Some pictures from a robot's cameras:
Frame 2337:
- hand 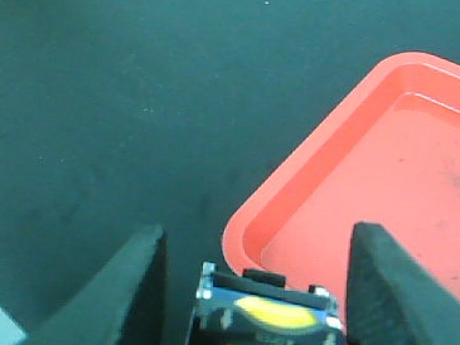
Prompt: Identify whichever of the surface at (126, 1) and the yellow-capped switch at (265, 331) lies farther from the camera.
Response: the surface at (126, 1)

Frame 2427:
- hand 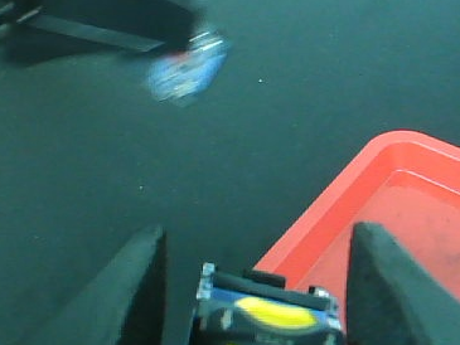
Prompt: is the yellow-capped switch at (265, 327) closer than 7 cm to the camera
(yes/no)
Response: no

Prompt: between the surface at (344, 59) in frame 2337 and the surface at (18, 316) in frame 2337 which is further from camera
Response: the surface at (344, 59) in frame 2337

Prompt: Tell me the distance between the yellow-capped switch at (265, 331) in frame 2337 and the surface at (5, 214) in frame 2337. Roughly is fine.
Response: 46 cm

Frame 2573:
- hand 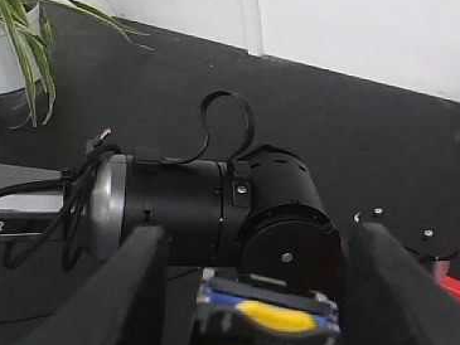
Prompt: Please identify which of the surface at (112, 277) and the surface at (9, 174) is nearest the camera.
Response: the surface at (112, 277)

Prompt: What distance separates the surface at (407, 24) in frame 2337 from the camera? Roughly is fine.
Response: 61 cm

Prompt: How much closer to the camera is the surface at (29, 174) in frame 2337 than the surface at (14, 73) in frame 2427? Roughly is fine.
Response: 22 cm

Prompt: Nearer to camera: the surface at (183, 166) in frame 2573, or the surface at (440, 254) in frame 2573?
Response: the surface at (183, 166) in frame 2573

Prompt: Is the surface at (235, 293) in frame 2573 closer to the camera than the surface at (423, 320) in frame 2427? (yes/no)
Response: no

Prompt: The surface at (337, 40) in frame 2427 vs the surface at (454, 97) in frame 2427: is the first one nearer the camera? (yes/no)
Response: no

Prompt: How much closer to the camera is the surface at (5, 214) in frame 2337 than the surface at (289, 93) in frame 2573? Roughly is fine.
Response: 45 cm

